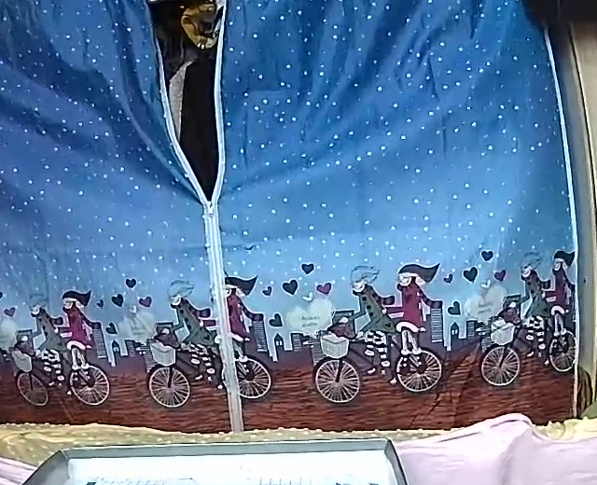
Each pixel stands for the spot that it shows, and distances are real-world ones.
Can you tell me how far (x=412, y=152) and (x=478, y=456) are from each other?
71.0 centimetres

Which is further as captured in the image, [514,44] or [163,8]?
[163,8]

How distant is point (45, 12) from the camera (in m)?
1.182

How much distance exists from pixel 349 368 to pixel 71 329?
2.044 ft

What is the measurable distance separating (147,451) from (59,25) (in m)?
1.043

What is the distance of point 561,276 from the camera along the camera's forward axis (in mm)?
1161

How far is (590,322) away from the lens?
1189 millimetres

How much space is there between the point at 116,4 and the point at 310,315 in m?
0.821

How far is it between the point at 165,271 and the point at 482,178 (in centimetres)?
67.9

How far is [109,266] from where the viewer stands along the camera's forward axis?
1.191m

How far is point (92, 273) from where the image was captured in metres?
1.197

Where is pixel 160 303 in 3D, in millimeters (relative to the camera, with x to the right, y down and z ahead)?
(-289, 126, 1182)

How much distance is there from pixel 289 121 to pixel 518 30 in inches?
21.38

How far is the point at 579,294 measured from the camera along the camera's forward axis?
118.9 centimetres

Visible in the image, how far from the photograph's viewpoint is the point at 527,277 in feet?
3.737

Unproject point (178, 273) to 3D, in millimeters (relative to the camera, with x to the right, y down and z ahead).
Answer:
(-247, 63, 1173)

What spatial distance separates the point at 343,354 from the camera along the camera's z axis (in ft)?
3.765

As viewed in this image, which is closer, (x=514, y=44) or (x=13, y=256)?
(x=514, y=44)

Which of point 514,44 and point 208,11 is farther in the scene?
point 208,11

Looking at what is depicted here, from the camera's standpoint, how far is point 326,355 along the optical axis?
1.152 meters

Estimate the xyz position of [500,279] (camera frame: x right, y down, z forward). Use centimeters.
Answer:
(41.5, 5.9, 112.9)
